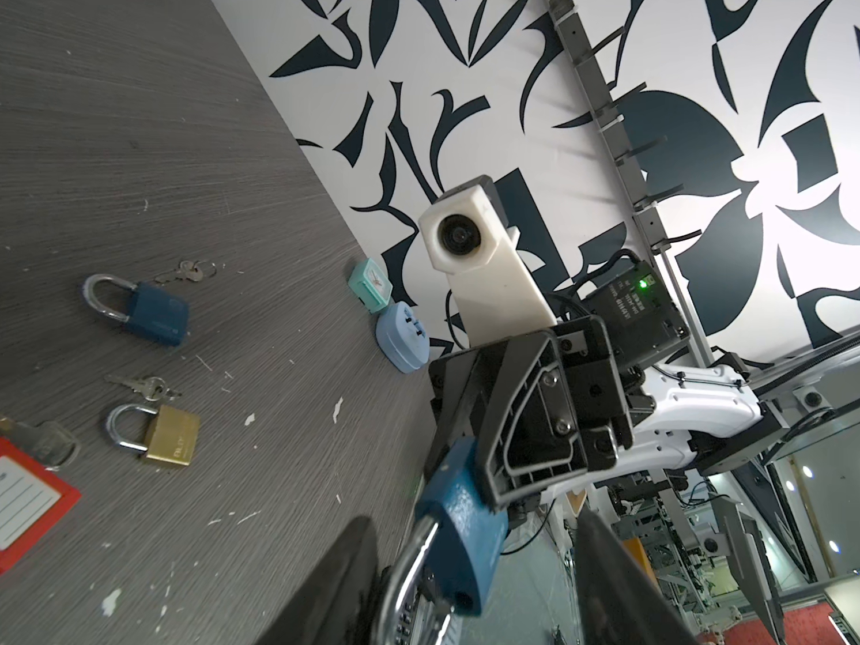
Would the key @ (13,429) appear on the left or right if this photo were shown unmirrored?
Left
Tallying items from right to left across the image, does the key @ (13,429) get tallied before the brass padlock @ (172,438)?
No
If I poke the brass padlock @ (172,438) on its right side, will it slide toward the centre of the photo?
No
